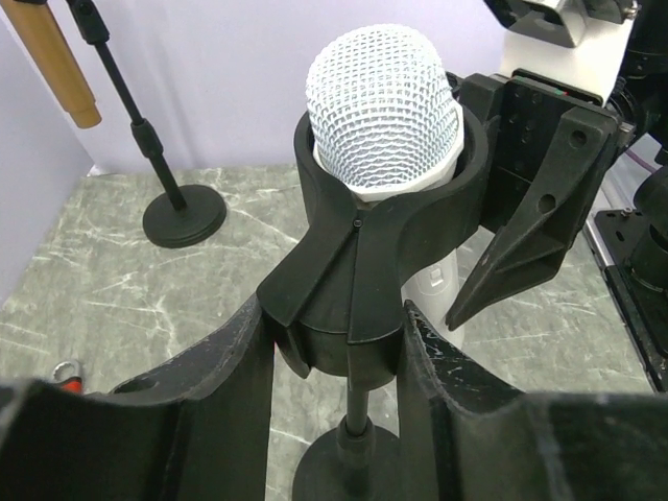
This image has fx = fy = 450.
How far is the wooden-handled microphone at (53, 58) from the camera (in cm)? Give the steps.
Physical span ≈ 3.1 cm
Endpoints: (39, 67), (69, 49)
Span in the image = √((69 - 39)² + (67 - 49)²) = 35 px
Depth = focal length × physical span / span in the image = 450 × 3.1 / 35 = 39.9 cm
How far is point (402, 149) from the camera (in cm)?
13.1
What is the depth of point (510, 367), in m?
0.444
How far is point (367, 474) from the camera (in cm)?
37.4
